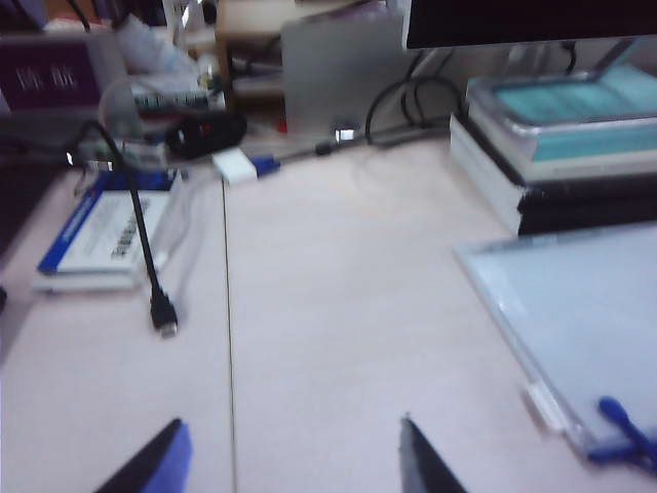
(1) Looking at this photo, what's the depth of point (542, 412)? Round it.
Solution: About 36 cm
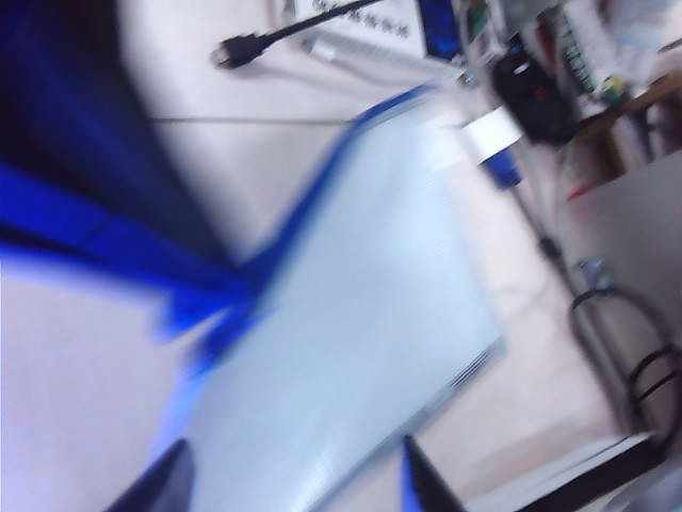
(2) Looking at this photo, what's the depth of point (179, 275)? Round it.
Solution: About 9 cm
